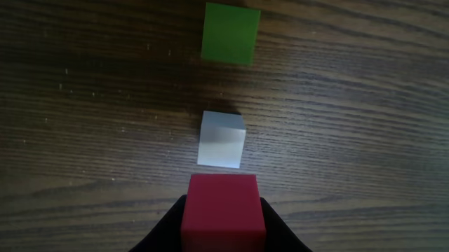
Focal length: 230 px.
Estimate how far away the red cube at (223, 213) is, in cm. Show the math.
Real size ≈ 2.6 cm
Opposite edges: (184, 213), (262, 213)
Size in pixels = 262 − 184 = 78 px
Depth = focal length × real size / size in pixels = 230 × 2.6 / 78 = 7.7 cm
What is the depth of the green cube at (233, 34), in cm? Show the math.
Real size ≈ 2.6 cm
Opposite edges: (204, 30), (256, 38)
Size in pixels = √((256 − 204)² + (38 − 30)²) = 53 px
Depth = focal length × real size / size in pixels = 230 × 2.6 / 53 = 11.3 cm
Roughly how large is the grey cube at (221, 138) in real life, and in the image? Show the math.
Real size ≈ 3.4 cm
Opposite edges: (218, 166), (225, 113)
Size in pixels = √((225 − 218)² + (166 − 113)²) = 53 px
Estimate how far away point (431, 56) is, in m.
0.142
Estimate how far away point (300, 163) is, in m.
0.168
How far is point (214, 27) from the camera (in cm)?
10.8
